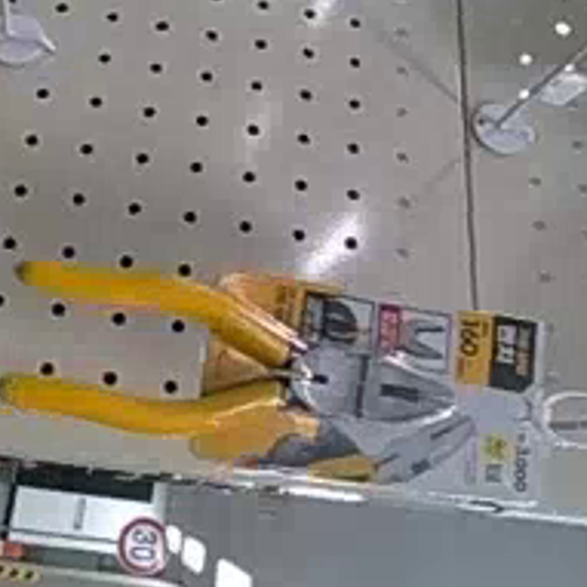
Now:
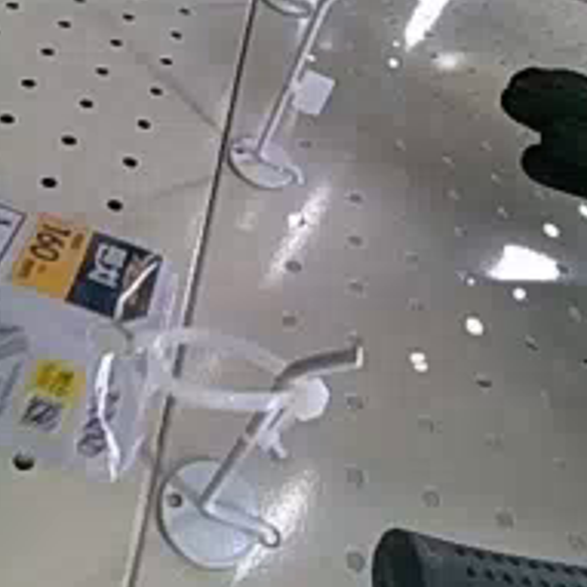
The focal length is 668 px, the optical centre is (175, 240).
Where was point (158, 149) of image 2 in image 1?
[418, 136]
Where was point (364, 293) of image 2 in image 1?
out of view
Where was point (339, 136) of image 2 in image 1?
hidden
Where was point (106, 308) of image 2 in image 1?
[511, 384]
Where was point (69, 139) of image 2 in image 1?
[352, 145]
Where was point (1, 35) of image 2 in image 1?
[267, 45]
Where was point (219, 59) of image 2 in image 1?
[442, 15]
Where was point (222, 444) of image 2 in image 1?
hidden
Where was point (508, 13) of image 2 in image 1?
out of view
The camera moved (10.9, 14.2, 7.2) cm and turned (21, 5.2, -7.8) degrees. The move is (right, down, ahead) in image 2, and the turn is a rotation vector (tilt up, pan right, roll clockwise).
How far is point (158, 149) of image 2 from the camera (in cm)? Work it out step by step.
Match in image 1: (418, 136)
Lens distortion: small
Without the rotation = (418, 136) rotated by (-21, -5.2, 7.8) degrees = (350, 413)
Shift in y = 413 - 149 = 264 px
Pixels from centre = 413 - 240 = 173 px
Depth = (focal length * move down - pixels from centre * move ahead) / shift = (668 * 14.2 - 173 * 7.2) / 264 = (9485.6 - 1245.6) / 264 = 8240 / 264 = 31.2 cm
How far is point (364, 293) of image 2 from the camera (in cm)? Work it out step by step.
Match in image 1: out of view, so can't triangulate
Depth by eye ≈ 28.7 cm
